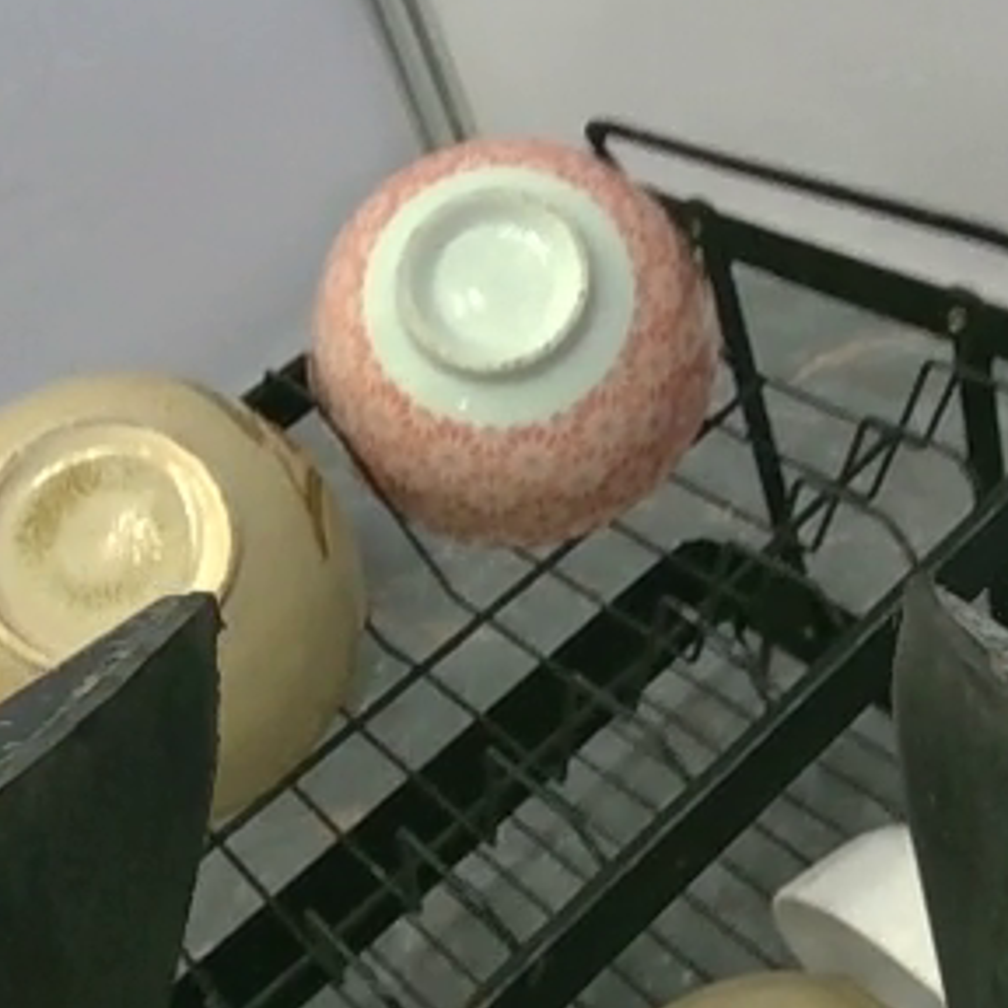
### How wide is the pink bowl at (509, 327), so I know how far to open the claw? Reply in plain English.
Maybe 10.4 centimetres.

### So how far away from us is the beige bowl at (117, 498) in this picture? Reply in plain English.
That's 33.7 centimetres.

